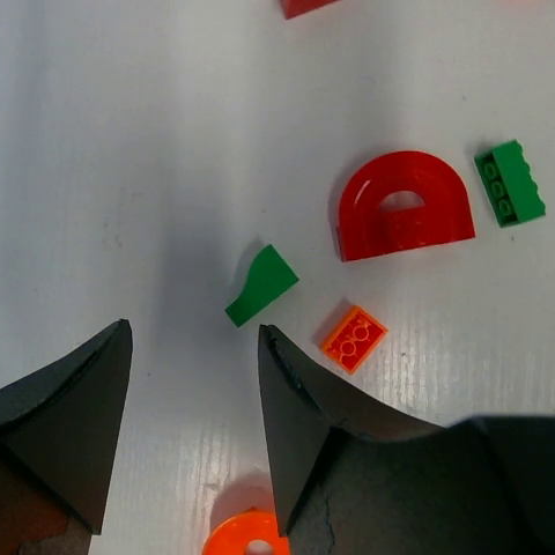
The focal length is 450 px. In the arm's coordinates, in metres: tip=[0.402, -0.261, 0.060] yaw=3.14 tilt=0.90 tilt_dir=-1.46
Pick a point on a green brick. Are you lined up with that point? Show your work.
Green brick: pixel (510, 183)
Spot straight below the gripper: (214, 322)
Offset right in the picture ≈ 0.117 m
Offset up in the picture ≈ 0.057 m
Picture right, in the arm's axes = (cos(yaw), sin(yaw)) = (cos(3.14), sin(3.14)) = (-1.000, 0.002)
Picture up, in the arm's axes = (-sin(yaw), cos(yaw)) = (-0.002, -1.000)
Move = offset right * picture right + offset up * picture up = 0.117 * (-1.000, 0.002) + 0.057 * (-0.002, -1.000) = (-0.117, -0.057) m
Target = tip + move = (0.402, -0.261) + (-0.117, -0.057) = (0.285, -0.318) m
Length of the move = sqrt((-0.117)^2 + (-0.057)^2) = 0.130 m
Lined up (within 0.02 m)? 0.130 >= 0.02, so no
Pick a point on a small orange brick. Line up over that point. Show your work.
Small orange brick: pixel (353, 338)
Spot straight below the gripper: (214, 322)
Offset right in the picture ≈ 0.058 m
Offset up in the picture ≈ -0.005 m
Picture right, in the arm's axes = (cos(yaw), sin(yaw)) = (cos(3.14), sin(3.14)) = (-1.000, 0.002)
Picture up, in the arm's axes = (-sin(yaw), cos(yaw)) = (-0.002, -1.000)
Move = offset right * picture right + offset up * picture up = 0.058 * (-1.000, 0.002) + (-0.005) * (-0.002, -1.000) = (-0.058, 0.005) m
Target = tip + move = (0.402, -0.261) + (-0.058, 0.005) = (0.344, -0.256) m
Length of the move = sqrt((-0.058)^2 + 0.005^2) = 0.058 m
Lined up already (within 0.02 m)? 0.058 >= 0.02, so no
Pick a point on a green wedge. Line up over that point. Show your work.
Green wedge: pixel (261, 285)
Spot straight below the gripper: (214, 322)
Offset right in the picture ≈ 0.021 m
Offset up in the picture ≈ 0.017 m
Picture right, in the arm's axes = (cos(yaw), sin(yaw)) = (cos(3.14), sin(3.14)) = (-1.000, 0.002)
Picture up, in the arm's axes = (-sin(yaw), cos(yaw)) = (-0.002, -1.000)
Move = offset right * picture right + offset up * picture up = 0.021 * (-1.000, 0.002) + 0.017 * (-0.002, -1.000) = (-0.021, -0.017) m
Target = tip + move = (0.402, -0.261) + (-0.021, -0.017) = (0.381, -0.278) m
Length of the move = sqrt((-0.021)^2 + (-0.017)^2) = 0.027 m
Lined up already (within 0.02 m)? 0.027 >= 0.02, so no
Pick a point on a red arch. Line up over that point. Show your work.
Red arch: pixel (406, 208)
Spot straight below the gripper: (214, 322)
Offset right in the picture ≈ 0.079 m
Offset up in the picture ≈ 0.048 m
Picture right, in the arm's axes = (cos(yaw), sin(yaw)) = (cos(3.14), sin(3.14)) = (-1.000, 0.002)
Picture up, in the arm's axes = (-sin(yaw), cos(yaw)) = (-0.002, -1.000)
Move = offset right * picture right + offset up * picture up = 0.079 * (-1.000, 0.002) + 0.048 * (-0.002, -1.000) = (-0.079, -0.048) m
Target = tip + move = (0.402, -0.261) + (-0.079, -0.048) = (0.323, -0.309) m
Length of the move = sqrt((-0.079)^2 + (-0.048)^2) = 0.092 m
Lined up already (within 0.02 m)? 0.092 >= 0.02, so no
